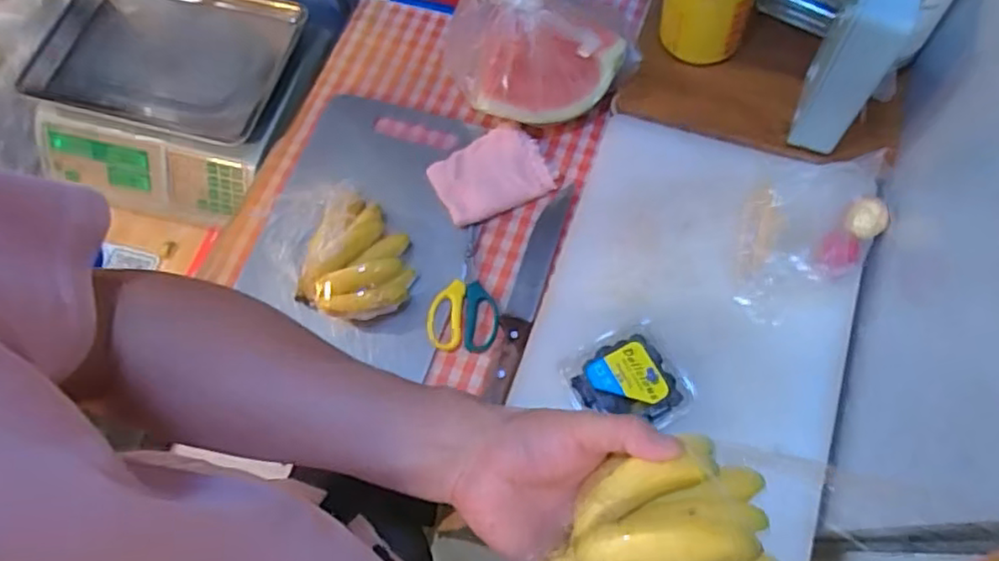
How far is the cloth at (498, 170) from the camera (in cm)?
74.1
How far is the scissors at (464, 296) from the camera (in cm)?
70.5
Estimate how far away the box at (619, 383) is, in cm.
62.3
